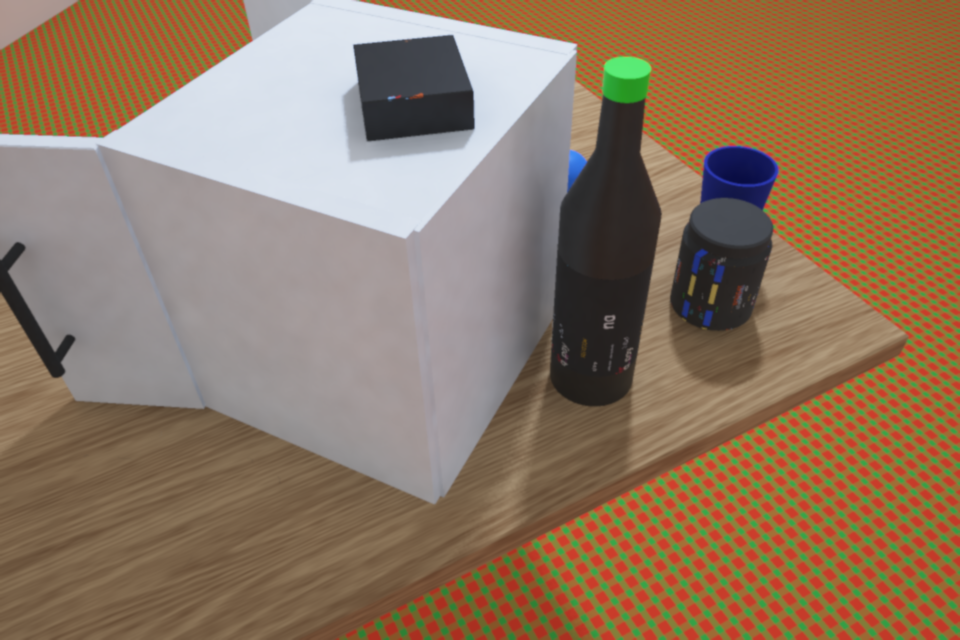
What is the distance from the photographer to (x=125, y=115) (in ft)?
8.845

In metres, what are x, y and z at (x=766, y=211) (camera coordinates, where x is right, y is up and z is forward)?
(0.815, 0.309, 2.241)

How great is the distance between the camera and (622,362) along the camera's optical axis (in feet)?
2.178

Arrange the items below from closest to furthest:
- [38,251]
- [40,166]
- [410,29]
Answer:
[40,166]
[38,251]
[410,29]

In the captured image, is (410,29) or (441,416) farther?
(410,29)

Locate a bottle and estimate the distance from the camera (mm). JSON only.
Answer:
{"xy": [606, 250], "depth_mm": 572}

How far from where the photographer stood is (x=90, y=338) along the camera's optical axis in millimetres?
647

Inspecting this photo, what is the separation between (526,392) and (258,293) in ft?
0.883

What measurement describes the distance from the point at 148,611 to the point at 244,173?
32.7cm

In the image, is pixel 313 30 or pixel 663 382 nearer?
pixel 313 30

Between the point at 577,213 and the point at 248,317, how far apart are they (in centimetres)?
25.1

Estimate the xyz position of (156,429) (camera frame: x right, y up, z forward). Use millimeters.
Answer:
(-283, -96, 689)

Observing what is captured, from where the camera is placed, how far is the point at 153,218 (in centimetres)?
54.4

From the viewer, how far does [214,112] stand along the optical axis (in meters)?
0.543

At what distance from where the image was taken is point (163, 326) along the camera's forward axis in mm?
628

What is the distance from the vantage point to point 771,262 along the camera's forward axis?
0.830 meters

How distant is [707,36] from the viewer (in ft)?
9.954

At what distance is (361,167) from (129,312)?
0.840 feet
